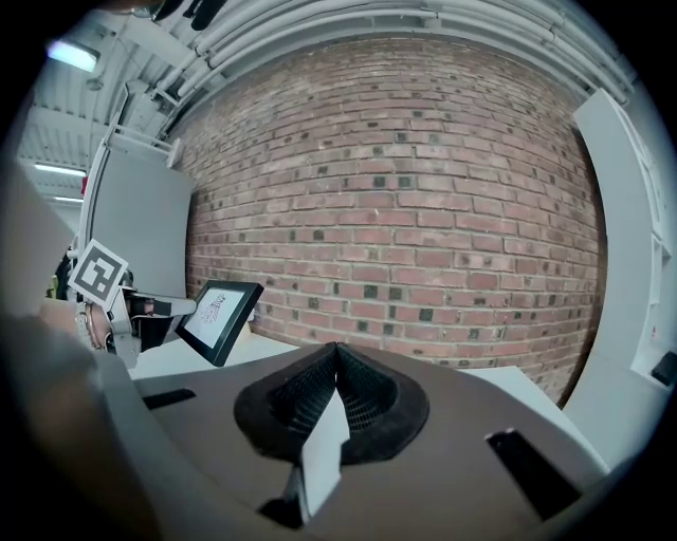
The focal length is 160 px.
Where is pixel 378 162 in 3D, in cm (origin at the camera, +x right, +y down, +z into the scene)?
(12.9, -34.5, 45.6)

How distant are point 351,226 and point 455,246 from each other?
32.3 centimetres

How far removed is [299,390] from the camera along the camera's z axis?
0.218 ft

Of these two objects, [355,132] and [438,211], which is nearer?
[438,211]

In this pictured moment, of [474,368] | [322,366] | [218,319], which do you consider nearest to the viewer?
[322,366]

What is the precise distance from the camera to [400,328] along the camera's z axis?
46.5 cm

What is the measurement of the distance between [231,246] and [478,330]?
3.296 feet

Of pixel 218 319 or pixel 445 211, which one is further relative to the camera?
pixel 445 211

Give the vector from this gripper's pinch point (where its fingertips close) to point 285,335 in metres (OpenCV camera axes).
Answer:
(-0.201, 0.210, 0.474)

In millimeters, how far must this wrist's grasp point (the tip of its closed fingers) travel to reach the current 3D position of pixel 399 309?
413

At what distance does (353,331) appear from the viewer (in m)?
0.506

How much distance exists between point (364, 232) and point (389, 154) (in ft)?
0.911

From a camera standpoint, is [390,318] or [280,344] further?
[280,344]

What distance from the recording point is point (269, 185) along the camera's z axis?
1.869 feet

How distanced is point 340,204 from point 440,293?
16.43 inches

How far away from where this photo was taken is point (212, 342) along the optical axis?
161mm

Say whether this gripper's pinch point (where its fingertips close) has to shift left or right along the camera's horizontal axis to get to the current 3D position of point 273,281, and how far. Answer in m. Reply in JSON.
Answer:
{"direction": "left", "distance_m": 0.240}

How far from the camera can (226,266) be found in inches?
25.71

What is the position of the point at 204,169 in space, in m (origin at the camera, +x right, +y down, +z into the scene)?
(-0.800, -0.592, 0.699)

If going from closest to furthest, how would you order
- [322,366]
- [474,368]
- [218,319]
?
[322,366] → [218,319] → [474,368]

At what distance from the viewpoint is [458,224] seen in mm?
404

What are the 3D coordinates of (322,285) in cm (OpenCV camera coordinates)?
(-5.5, 5.9, 52.9)

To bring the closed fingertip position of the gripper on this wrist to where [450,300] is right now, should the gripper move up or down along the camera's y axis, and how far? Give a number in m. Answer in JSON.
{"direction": "down", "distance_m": 0.045}

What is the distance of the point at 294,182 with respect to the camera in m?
0.539

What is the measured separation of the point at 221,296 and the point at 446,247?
548 millimetres

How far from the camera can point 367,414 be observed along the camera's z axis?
0.067 meters

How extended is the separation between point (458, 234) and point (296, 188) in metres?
0.558
